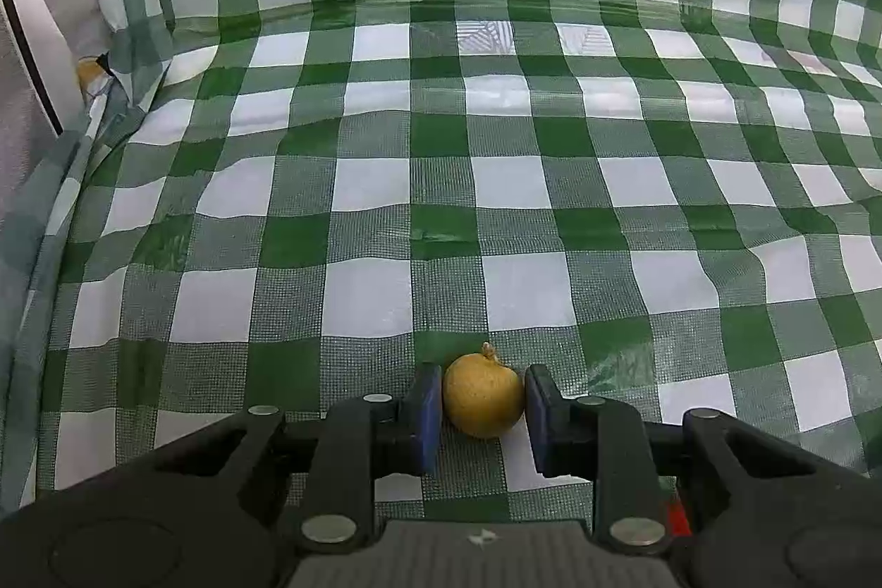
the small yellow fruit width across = 2.5cm
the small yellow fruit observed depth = 13.7cm
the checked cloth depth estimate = 23.5cm
